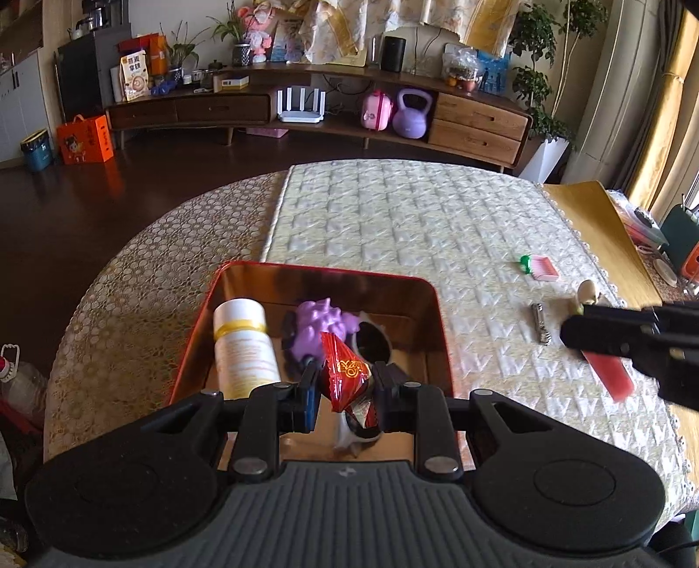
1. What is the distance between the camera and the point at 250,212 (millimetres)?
~427 mm
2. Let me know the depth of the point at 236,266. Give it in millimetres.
~263 mm
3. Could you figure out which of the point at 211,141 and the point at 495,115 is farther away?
the point at 211,141
